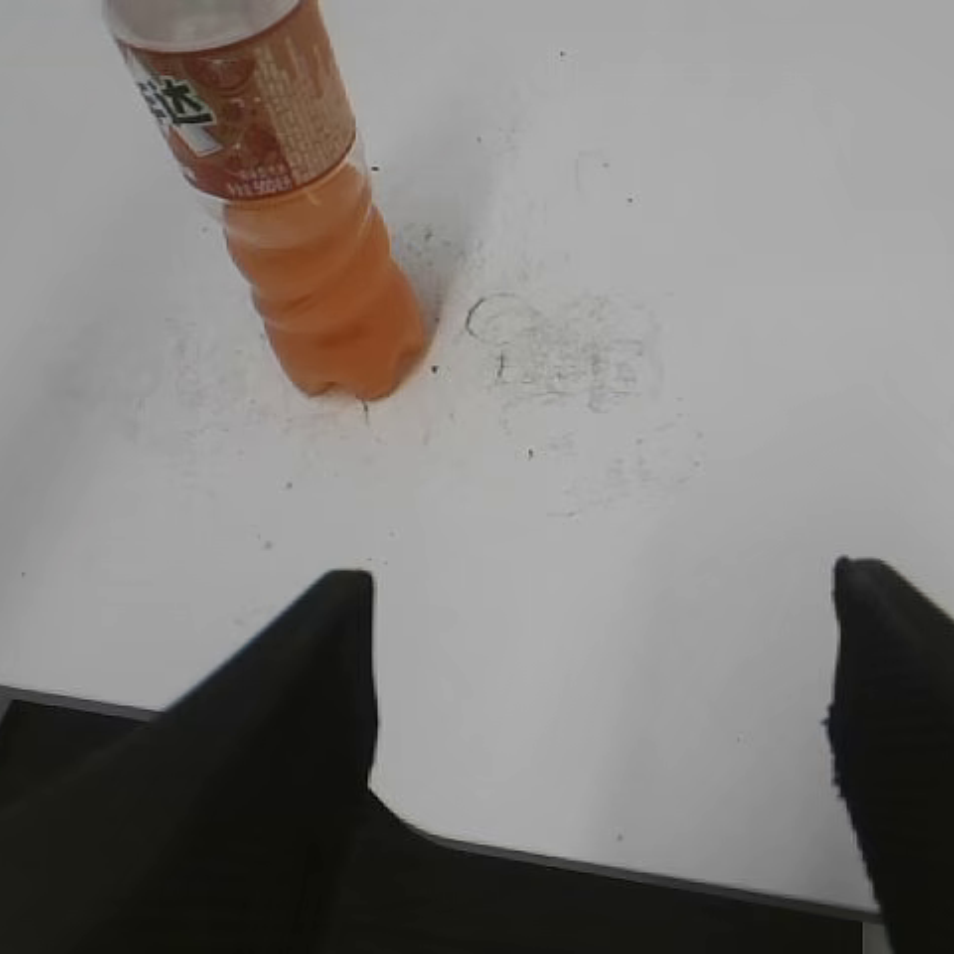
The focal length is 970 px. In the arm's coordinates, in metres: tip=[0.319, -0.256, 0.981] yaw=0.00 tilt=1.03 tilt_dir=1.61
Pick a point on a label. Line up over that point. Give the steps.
Label: at (255, 118)
Where the gripper would land: (645, 918)
Error right in the image ≈ -0.100 m
Error up in the image ≈ 0.187 m
Image right, in the arm's axes = (cos(yaw), sin(yaw)) = (cos(0.00), sin(0.00)) = (1.000, 0.000)
Image up, in the arm's axes = (-sin(yaw), cos(yaw)) = (0.000, 1.000)
Move = error right × image right + error up × image up = -0.100 × (1.000, 0.000) + 0.187 × (0.000, 1.000) = (-0.100, 0.187) m
Goal = tip + move = (0.319, -0.256) + (-0.100, 0.187) = (0.219, -0.069) m
Distance to move = √((-0.100)² + 0.187²) = 0.212 m
Lined up to begin with (within 0.02 m)? 0.212 ≥ 0.02, so no
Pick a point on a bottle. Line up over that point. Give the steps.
Bottle: at (237, 78)
Where the gripper would land: (645, 918)
Error right in the image ≈ -0.100 m
Error up in the image ≈ 0.188 m
Image right, in the arm's axes = (cos(yaw), sin(yaw)) = (cos(0.00), sin(0.00)) = (1.000, 0.000)
Image up, in the arm's axes = (-sin(yaw), cos(yaw)) = (0.000, 1.000)
Move = error right × image right + error up × image up = -0.100 × (1.000, 0.000) + 0.188 × (0.000, 1.000) = (-0.100, 0.188) m
Goal = tip + move = (0.319, -0.256) + (-0.100, 0.188) = (0.219, -0.068) m
Distance to move = √((-0.100)² + 0.188²) = 0.213 m
Lined up to begin with (within 0.02 m)? 0.213 ≥ 0.02, so no
